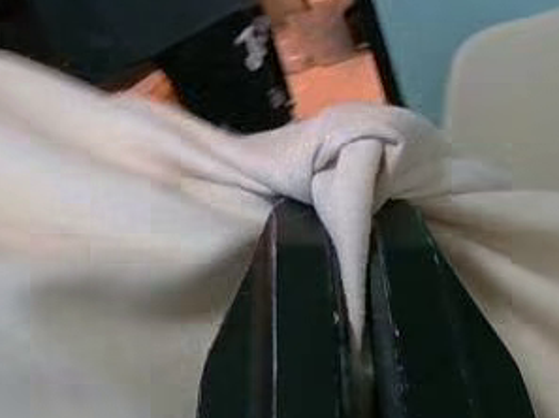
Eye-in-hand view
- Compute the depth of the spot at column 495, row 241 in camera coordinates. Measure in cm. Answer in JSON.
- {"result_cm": 11.1}
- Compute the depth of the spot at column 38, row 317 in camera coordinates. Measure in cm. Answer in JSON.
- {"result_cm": 9.1}
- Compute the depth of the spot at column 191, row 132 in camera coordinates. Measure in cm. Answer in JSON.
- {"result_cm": 12.0}
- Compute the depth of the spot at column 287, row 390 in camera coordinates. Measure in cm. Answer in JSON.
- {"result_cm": 7.3}
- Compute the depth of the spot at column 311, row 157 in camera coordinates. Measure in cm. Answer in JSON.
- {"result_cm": 9.6}
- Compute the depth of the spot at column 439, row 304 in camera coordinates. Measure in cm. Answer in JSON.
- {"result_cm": 8.2}
